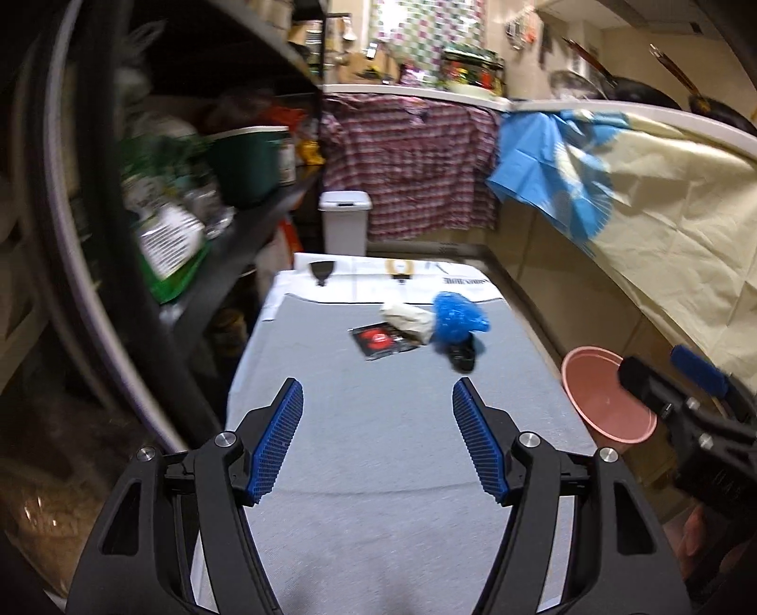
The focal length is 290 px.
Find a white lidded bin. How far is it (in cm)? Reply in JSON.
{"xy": [344, 223], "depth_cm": 108.1}
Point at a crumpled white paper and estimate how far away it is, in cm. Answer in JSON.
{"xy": [408, 320], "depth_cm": 44.8}
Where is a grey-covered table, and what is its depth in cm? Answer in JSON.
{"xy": [379, 473], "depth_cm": 27.2}
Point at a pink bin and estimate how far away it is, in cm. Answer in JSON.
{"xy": [608, 395], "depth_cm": 49.5}
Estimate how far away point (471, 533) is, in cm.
21.1
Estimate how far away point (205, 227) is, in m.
0.37
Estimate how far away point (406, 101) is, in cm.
99.8
